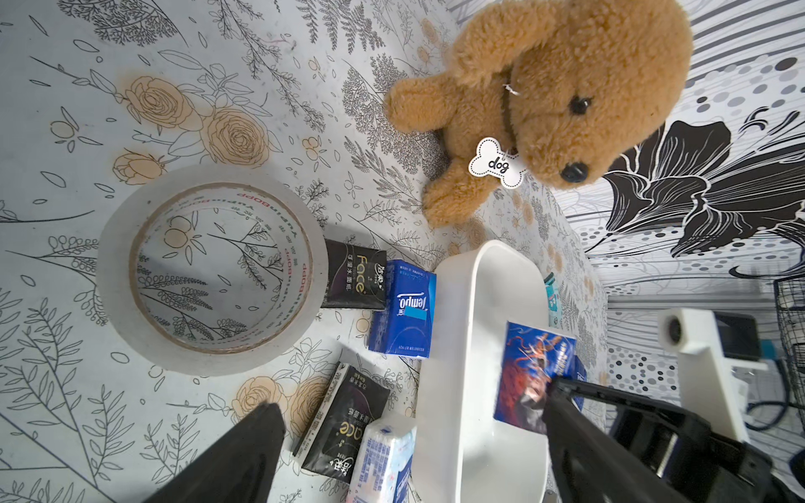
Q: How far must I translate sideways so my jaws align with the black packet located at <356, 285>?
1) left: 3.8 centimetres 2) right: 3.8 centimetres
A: 1
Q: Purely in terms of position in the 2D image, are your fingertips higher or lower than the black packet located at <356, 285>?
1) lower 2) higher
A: 1
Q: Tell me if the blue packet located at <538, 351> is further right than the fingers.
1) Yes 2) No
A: 1
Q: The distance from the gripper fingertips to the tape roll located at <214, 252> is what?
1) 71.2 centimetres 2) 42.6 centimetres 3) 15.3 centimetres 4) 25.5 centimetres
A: 3
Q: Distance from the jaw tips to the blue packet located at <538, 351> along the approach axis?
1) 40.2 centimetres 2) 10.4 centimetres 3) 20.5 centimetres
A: 2
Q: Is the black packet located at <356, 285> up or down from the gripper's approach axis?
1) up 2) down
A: 2
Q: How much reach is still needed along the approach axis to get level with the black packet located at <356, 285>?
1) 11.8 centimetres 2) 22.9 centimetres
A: 1
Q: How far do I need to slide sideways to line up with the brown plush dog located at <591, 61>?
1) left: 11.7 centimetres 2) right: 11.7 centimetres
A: 2
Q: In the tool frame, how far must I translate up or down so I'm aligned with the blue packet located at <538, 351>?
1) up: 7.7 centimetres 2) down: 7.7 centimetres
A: 2
